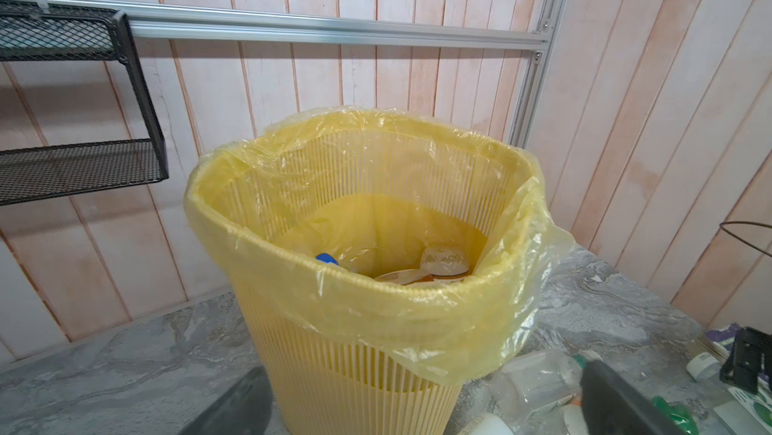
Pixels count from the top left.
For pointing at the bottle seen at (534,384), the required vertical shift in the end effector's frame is down.
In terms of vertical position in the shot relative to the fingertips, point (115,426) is further down.
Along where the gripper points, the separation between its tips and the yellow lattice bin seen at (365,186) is 12.0 in.
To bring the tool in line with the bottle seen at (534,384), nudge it right.
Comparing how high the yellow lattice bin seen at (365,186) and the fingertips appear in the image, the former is higher.
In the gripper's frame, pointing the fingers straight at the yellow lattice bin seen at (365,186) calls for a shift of 3.2 in to the left and 3.3 in down.
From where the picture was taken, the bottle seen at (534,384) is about 14.8 in away.
